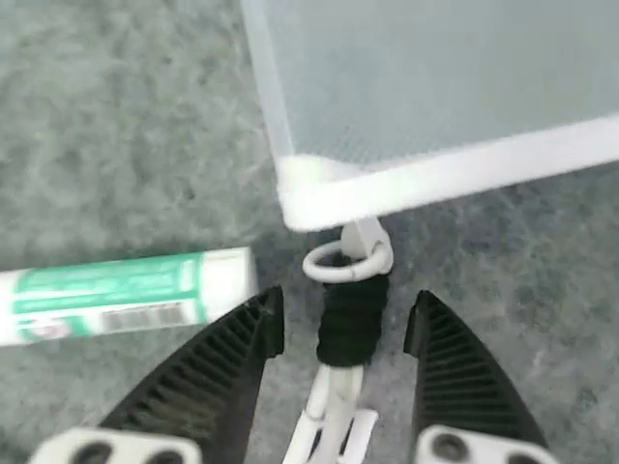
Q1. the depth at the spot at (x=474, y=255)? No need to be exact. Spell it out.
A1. fourteen centimetres

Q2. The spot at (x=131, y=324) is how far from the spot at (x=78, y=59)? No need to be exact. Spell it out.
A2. eight centimetres

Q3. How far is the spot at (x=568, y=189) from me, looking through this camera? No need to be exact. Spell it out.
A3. fourteen centimetres

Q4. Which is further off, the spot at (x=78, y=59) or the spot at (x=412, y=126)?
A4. the spot at (x=412, y=126)

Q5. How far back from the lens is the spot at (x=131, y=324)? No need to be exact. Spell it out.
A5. fourteen centimetres

